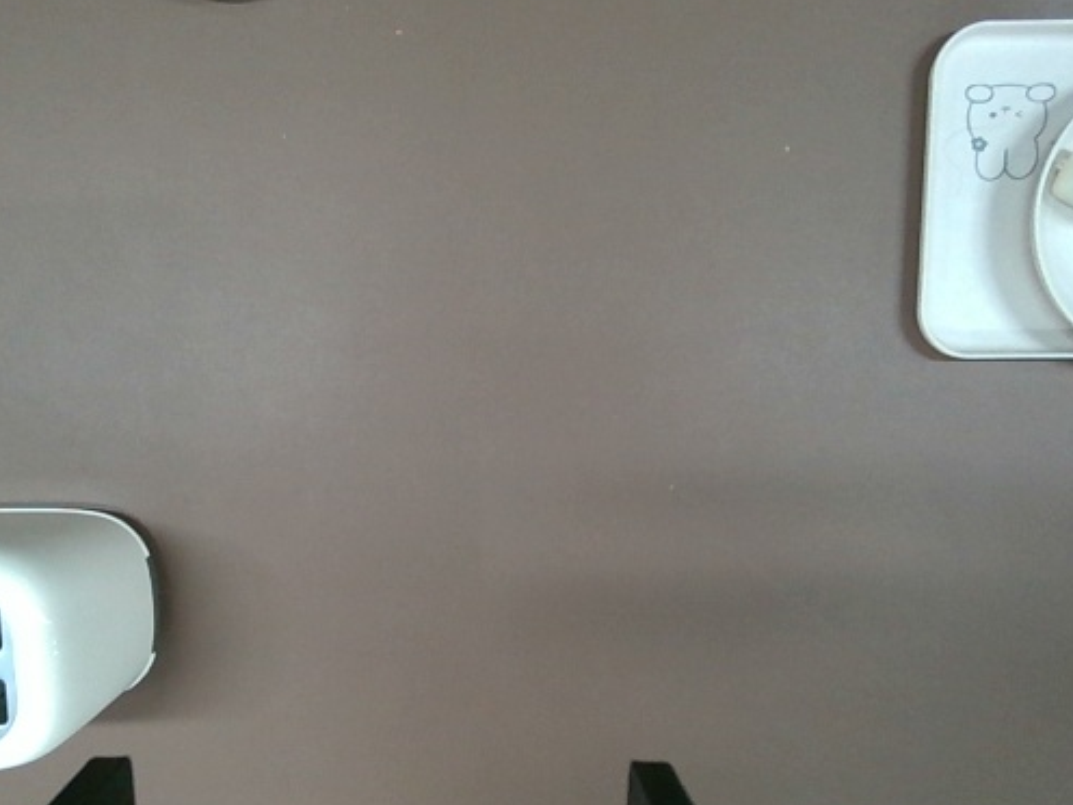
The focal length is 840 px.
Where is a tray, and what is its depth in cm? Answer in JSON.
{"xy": [985, 306], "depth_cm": 57.0}
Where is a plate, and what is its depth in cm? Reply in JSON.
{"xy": [1071, 245], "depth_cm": 56.1}
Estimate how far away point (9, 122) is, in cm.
56.7
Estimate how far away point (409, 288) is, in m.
0.57
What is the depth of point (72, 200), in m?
0.57
